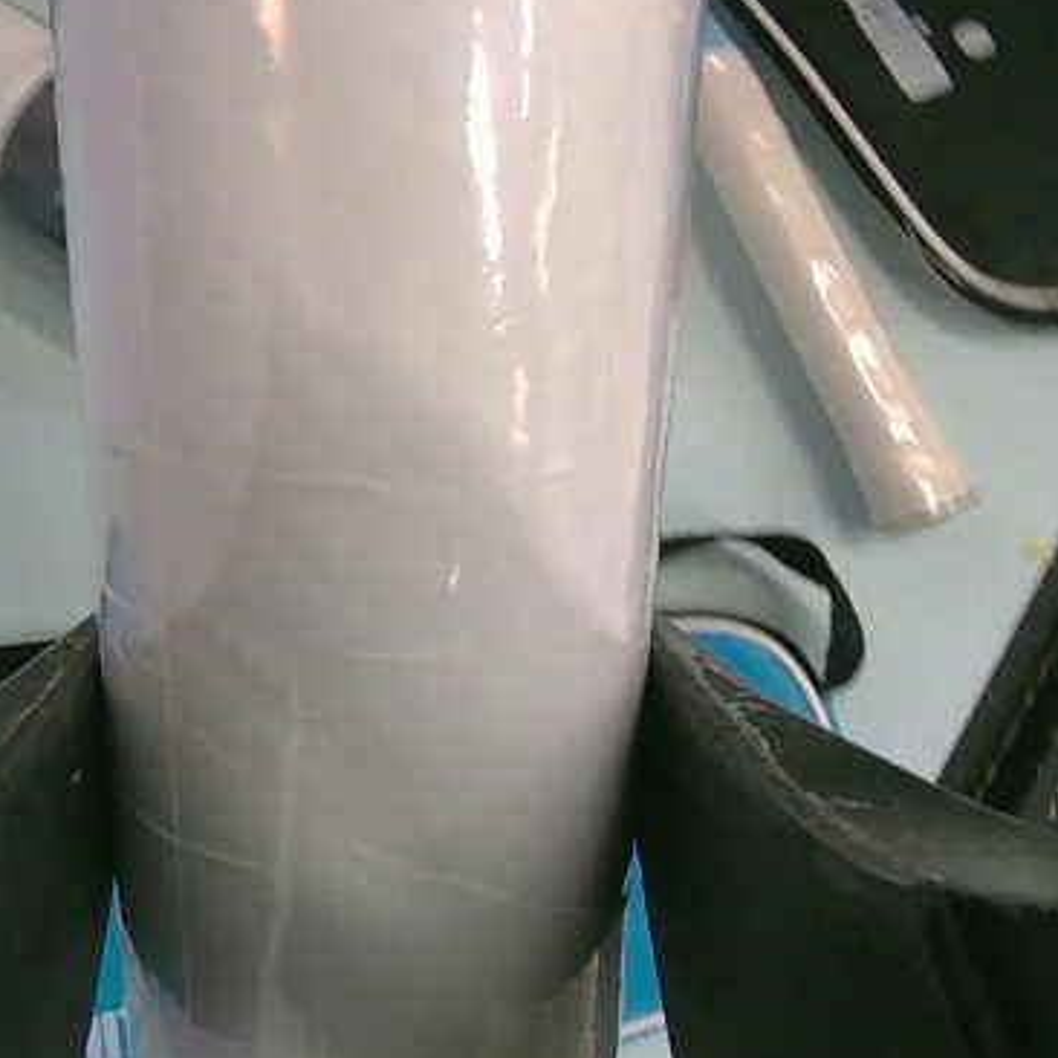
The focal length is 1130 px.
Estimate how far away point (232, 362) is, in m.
0.094
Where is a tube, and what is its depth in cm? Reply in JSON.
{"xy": [380, 41], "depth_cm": 8.5}
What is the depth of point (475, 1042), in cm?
11.4
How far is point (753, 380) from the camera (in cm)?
36.1
